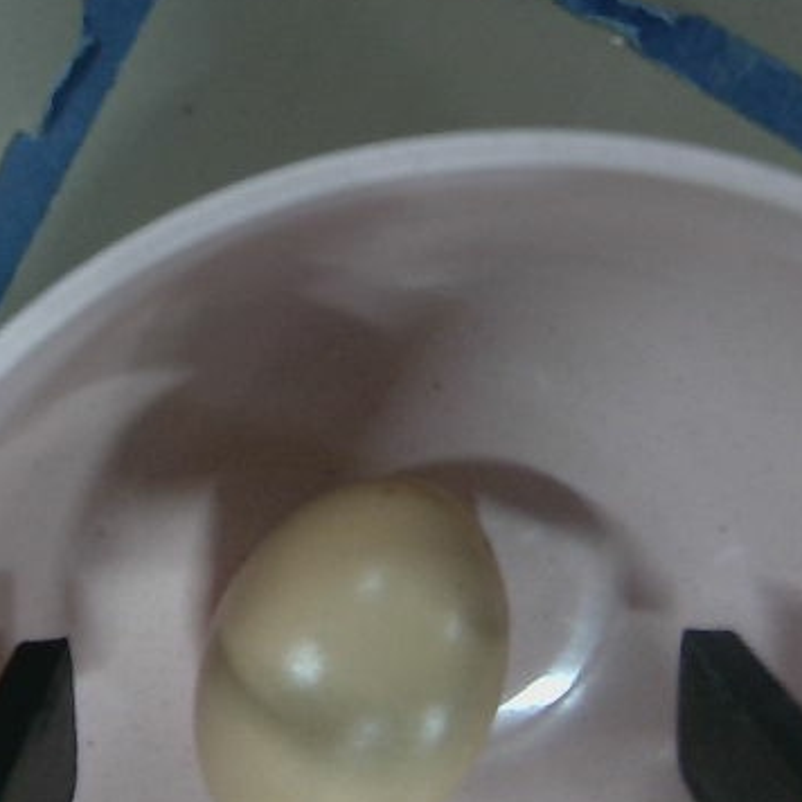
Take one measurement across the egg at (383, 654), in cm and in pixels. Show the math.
Physical size ≈ 4.2 cm
Edges: (206, 654), (505, 654)
Size in pixels = 505 - 206 = 299 px
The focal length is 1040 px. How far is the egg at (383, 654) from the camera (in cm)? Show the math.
Depth = focal length × physical size / size in pixels = 1040 × 4.2 / 299 = 14.6 cm
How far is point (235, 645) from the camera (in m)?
0.15
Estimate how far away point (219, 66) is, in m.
0.16
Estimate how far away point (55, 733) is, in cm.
13.7
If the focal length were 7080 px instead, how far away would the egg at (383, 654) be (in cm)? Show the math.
Depth = focal length × physical size / size in pixels = 7080 × 4.2 / 299 = 99.5 cm
